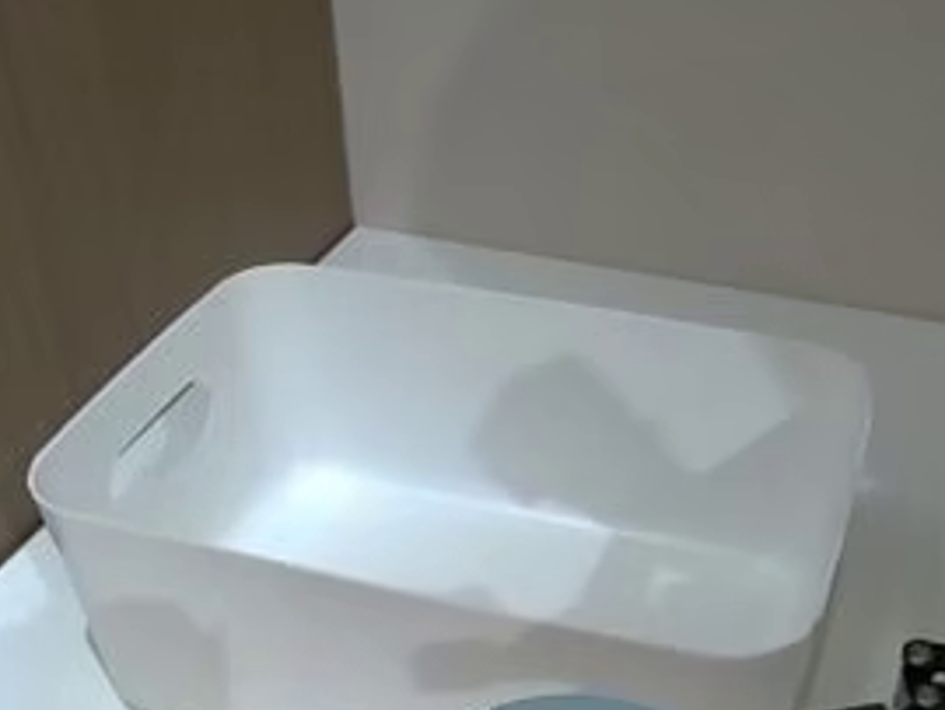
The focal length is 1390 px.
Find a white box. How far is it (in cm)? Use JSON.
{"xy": [365, 508], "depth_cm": 67.7}
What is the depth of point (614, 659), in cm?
44.3
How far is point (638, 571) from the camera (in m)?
0.641
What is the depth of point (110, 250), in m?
0.689
